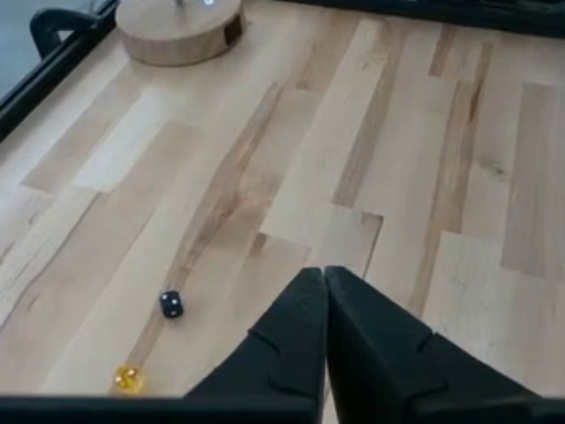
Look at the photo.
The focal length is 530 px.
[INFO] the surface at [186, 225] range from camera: 41.3 cm
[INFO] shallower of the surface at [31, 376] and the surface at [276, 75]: the surface at [31, 376]
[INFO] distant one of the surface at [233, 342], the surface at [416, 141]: the surface at [416, 141]
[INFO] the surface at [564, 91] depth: 48.4 cm
